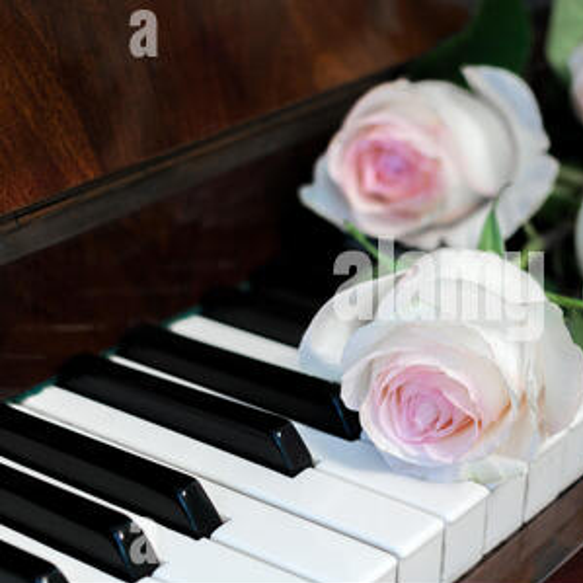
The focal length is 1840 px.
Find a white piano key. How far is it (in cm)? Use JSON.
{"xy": [270, 484], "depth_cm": 53.0}
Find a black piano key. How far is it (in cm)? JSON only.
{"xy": [190, 412], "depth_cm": 55.6}
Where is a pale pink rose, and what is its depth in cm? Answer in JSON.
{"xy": [451, 361], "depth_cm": 50.9}
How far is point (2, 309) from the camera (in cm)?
56.1
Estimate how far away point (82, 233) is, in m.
0.574
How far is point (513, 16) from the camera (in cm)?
64.8
